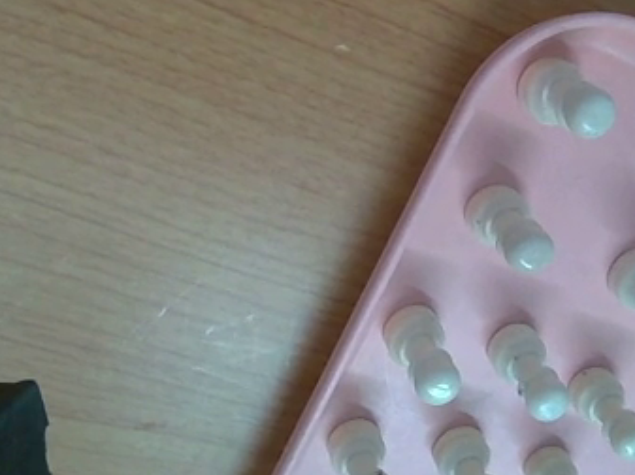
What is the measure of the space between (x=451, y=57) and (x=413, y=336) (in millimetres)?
72

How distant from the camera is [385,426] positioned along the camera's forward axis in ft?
0.709

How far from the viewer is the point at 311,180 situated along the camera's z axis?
0.184 meters

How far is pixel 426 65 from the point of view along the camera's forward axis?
0.574 ft

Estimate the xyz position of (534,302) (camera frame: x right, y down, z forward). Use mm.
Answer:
(61, 18, 205)

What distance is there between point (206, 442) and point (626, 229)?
0.131 meters

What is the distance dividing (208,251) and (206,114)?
36mm

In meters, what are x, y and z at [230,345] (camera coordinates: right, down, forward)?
(-0.023, 0.028, 0.201)

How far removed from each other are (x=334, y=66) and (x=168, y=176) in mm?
47

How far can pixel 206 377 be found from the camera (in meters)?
0.205

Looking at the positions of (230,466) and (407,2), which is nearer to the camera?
(407,2)

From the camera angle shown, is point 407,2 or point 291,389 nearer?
point 407,2

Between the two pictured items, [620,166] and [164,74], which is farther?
[620,166]

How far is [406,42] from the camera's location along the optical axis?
17.2 centimetres

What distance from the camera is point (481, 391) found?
216 mm

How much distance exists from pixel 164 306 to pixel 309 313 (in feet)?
0.123

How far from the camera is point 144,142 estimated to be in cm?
17.5

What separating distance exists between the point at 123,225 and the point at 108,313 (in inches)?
0.97

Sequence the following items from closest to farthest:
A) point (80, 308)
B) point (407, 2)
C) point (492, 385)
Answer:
point (407, 2)
point (80, 308)
point (492, 385)

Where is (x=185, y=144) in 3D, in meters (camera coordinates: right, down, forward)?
(-0.031, -0.022, 0.176)

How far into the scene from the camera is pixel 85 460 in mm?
210

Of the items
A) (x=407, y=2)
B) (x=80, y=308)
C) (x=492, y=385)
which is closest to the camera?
(x=407, y=2)

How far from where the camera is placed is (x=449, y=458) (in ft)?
0.703
